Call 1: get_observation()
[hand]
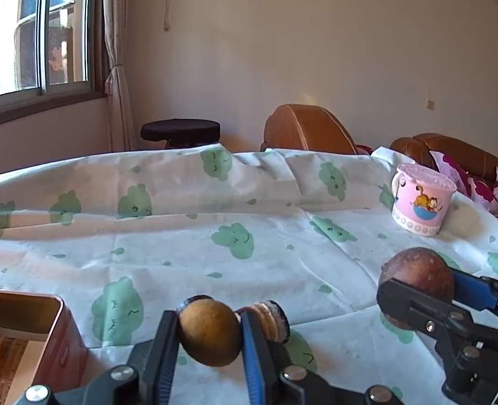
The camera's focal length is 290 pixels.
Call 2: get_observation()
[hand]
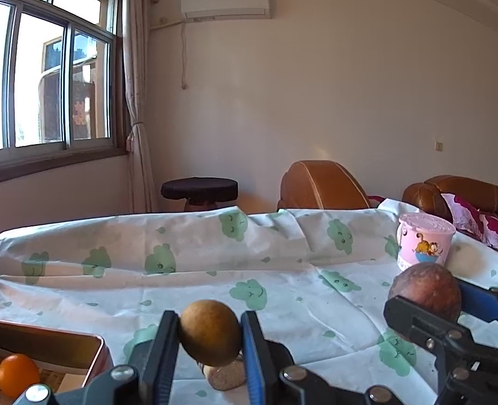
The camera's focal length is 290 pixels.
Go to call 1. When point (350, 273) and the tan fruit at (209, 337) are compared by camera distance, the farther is point (350, 273).
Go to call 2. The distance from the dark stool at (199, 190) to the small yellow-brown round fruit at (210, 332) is 197 centimeters.
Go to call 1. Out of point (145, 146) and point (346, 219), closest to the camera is point (346, 219).
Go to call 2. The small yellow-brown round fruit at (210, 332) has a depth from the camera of 10 centimeters.
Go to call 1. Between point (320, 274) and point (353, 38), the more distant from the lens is point (353, 38).
